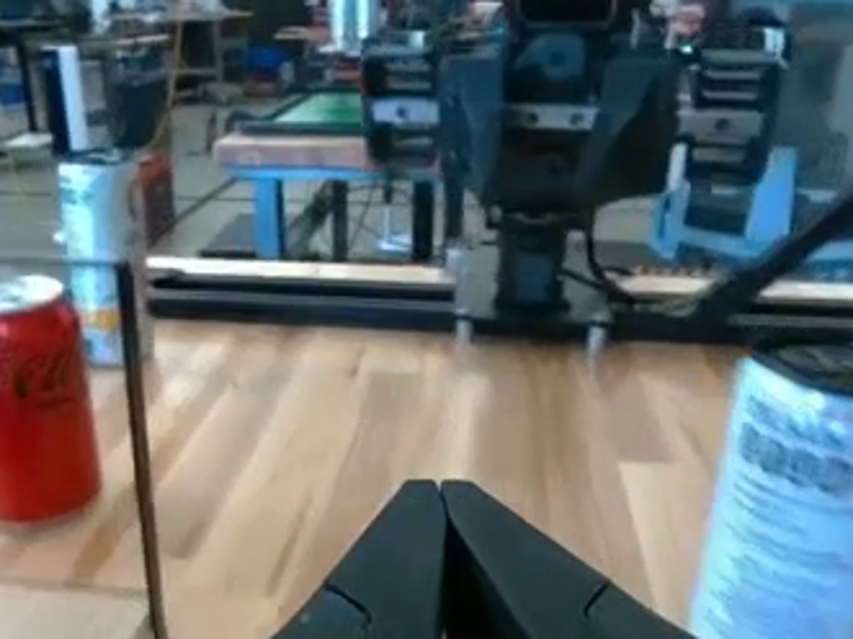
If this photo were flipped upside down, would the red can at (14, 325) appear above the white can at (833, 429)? no
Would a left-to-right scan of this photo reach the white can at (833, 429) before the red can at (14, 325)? no
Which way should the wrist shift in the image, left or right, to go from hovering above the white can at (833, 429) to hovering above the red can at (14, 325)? left
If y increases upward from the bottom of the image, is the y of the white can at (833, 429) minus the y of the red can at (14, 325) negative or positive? negative
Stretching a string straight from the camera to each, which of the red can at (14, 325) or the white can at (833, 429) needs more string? the red can
